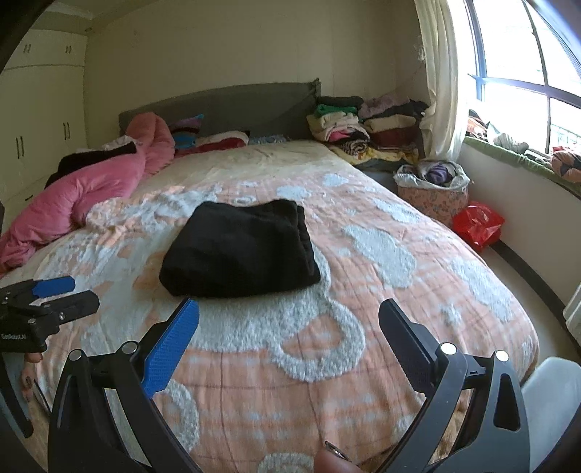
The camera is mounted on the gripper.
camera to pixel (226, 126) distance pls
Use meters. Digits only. 1.836
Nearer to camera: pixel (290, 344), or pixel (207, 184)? pixel (290, 344)
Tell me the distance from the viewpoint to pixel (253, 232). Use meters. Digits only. 0.294
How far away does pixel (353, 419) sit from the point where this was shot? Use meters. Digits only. 0.137
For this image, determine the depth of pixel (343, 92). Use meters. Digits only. 2.017
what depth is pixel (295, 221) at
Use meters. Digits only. 0.344
